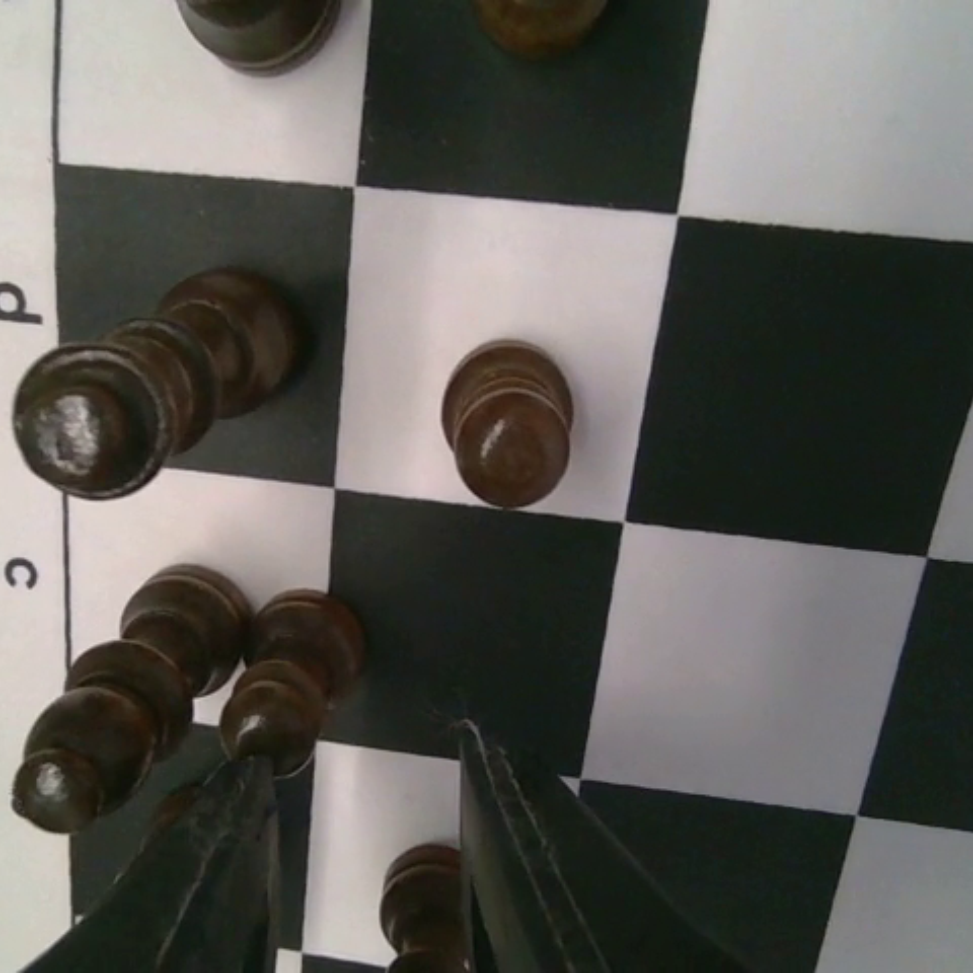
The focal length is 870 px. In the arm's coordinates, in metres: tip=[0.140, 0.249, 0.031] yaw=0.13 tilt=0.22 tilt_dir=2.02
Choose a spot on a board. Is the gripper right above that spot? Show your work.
Board: at (834, 217)
Where the gripper would land: (401, 699)
Offset right in the picture ≈ 0.049 m
Offset up in the picture ≈ 0.061 m
Picture right, in the arm's axes = (cos(yaw), sin(yaw)) = (cos(0.13), sin(0.13)) = (0.992, 0.130)
Picture up, in the arm's axes = (-sin(yaw), cos(yaw)) = (-0.130, 0.992)
Move = offset right × picture right + offset up × picture up = 0.049 × (0.992, 0.130) + 0.061 × (-0.130, 0.992) = (0.041, 0.067) m
Target = tip + move = (0.140, 0.249) + (0.041, 0.067) = (0.181, 0.316) m
Distance to move = √(0.041² + 0.067²) = 0.079 m
Lined up (within 0.02 m)? 0.079 ≥ 0.02, so no
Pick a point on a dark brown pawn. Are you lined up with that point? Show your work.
Dark brown pawn: at (122, 396)
Where the gripper would land: (401, 699)
Offset right in the picture ≈ -0.018 m
Offset up in the picture ≈ 0.047 m
Picture right, in the arm's axes = (cos(yaw), sin(yaw)) = (cos(0.13), sin(0.13)) = (0.992, 0.130)
Picture up, in the arm's axes = (-sin(yaw), cos(yaw)) = (-0.130, 0.992)
Move = offset right × picture right + offset up × picture up = -0.018 × (0.992, 0.130) + 0.047 × (-0.130, 0.992) = (-0.024, 0.044) m
Target = tip + move = (0.140, 0.249) + (-0.024, 0.044) = (0.116, 0.293) m
Distance to move = √((-0.024)² + 0.044²) = 0.050 m
Lined up (within 0.02 m)? 0.050 ≥ 0.02, so no
